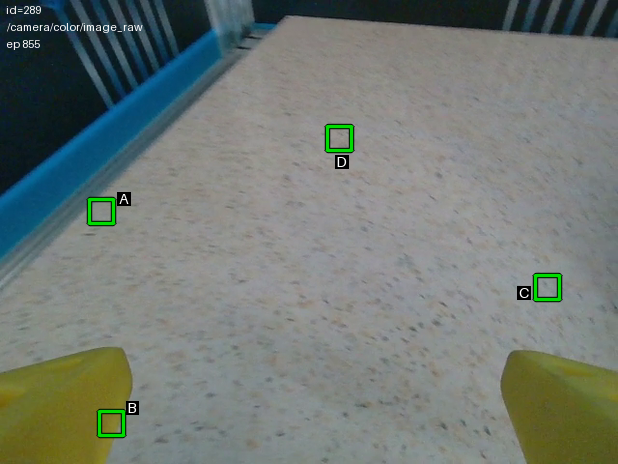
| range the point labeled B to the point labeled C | 7.9 inches. |
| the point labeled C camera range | 7.5 inches. |
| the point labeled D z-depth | 11.4 inches. |
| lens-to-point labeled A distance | 10.1 inches. |
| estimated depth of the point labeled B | 3.4 inches. |
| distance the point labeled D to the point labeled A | 7.0 inches. |
